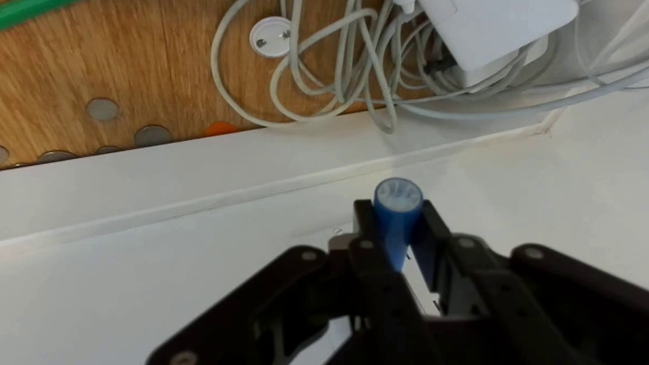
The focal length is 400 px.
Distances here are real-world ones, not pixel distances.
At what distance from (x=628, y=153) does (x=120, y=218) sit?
42.1 cm

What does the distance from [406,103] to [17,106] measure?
0.282 m

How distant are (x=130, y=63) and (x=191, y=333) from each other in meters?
0.204

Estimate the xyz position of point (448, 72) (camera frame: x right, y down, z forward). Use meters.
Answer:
(0.106, -0.094, 0.343)

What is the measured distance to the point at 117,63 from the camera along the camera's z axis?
23.7cm

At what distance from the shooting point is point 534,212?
344 mm

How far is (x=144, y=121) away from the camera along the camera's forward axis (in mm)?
278

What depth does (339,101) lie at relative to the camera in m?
0.311

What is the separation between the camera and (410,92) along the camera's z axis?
13.99 inches

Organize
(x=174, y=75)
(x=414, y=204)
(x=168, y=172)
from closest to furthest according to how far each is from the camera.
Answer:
(x=414, y=204)
(x=174, y=75)
(x=168, y=172)

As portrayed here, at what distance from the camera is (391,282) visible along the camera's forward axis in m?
0.100

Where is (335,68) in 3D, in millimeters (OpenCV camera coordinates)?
(8, -83, 292)

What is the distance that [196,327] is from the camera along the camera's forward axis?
0.301ft

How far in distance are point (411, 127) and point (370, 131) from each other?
1.63 inches

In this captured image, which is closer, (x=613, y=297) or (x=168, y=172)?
(x=613, y=297)

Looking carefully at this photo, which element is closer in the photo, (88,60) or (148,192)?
(88,60)

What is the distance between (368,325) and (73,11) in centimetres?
21.8

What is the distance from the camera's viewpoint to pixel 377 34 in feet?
0.916

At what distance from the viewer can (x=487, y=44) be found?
0.273 metres

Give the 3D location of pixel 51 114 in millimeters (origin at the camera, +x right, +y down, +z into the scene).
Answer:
(-168, -42, 246)

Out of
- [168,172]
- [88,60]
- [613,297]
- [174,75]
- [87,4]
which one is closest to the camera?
[613,297]

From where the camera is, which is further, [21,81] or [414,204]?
[21,81]

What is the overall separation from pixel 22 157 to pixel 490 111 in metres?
0.375
